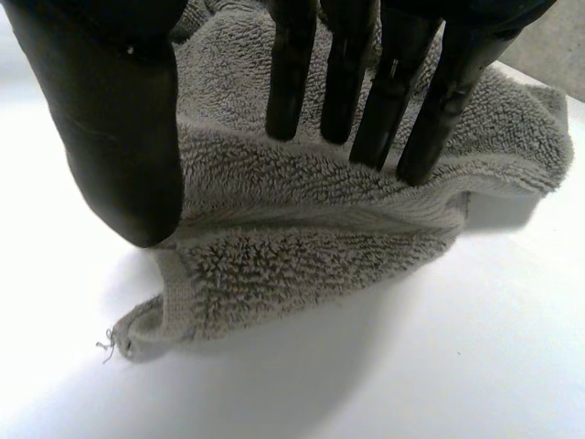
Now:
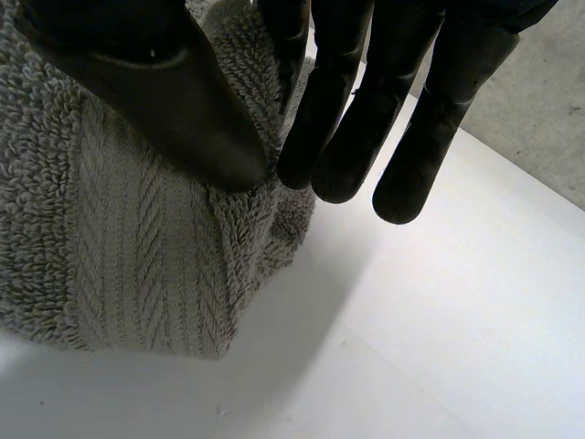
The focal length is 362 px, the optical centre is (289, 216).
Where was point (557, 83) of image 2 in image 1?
out of view
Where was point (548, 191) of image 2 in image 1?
out of view
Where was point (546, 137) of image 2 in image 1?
out of view
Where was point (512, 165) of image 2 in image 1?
out of view
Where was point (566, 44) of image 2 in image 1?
out of view
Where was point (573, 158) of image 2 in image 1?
out of view
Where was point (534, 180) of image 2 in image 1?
out of view
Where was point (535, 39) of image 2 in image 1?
out of view
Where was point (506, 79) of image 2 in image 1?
out of view
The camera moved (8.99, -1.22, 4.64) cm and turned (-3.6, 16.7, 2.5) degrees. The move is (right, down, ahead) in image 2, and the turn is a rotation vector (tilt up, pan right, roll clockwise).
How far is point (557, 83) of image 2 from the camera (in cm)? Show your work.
In image 1: out of view, so can't triangulate
Depth by eye ≈ 51.8 cm
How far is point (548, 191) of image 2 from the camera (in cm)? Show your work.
In image 1: out of view, so can't triangulate
Depth by eye ≈ 54.7 cm
